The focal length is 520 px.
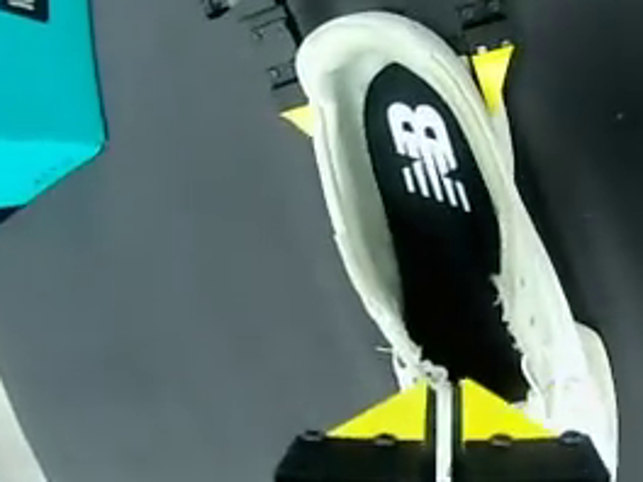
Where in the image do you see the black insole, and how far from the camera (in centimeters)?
(439, 203), 24.0 centimeters

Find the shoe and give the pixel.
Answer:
[549, 337]

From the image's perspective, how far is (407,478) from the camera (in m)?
0.084

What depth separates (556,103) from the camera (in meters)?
0.246

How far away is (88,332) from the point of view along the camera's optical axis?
1.315 feet

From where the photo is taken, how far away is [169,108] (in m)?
0.342

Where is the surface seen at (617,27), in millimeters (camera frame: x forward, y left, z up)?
(228, -157, 117)

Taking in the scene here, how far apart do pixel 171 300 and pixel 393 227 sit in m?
0.186

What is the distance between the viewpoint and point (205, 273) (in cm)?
34.3

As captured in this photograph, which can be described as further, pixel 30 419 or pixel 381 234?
pixel 30 419

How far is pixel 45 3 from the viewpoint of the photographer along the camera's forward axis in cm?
32.1

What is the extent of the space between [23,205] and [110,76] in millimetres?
160

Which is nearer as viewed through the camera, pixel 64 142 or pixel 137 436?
pixel 64 142

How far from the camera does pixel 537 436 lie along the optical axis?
0.303 feet

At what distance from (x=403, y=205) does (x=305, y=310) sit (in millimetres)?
104

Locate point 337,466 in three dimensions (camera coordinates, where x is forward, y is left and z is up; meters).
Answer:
(0.089, -0.001, -0.042)

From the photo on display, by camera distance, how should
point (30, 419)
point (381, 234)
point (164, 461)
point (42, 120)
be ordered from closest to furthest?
1. point (381, 234)
2. point (42, 120)
3. point (164, 461)
4. point (30, 419)

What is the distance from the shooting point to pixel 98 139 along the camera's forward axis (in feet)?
1.172

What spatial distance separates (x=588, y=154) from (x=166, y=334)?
1.003 ft
